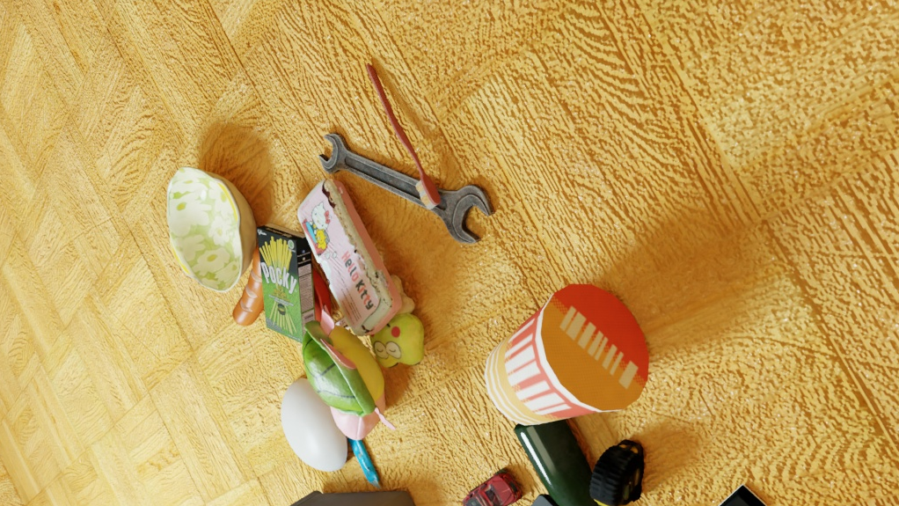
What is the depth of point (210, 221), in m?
1.166
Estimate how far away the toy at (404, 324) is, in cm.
100.1
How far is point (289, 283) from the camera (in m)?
1.073
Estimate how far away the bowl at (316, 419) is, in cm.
120.5
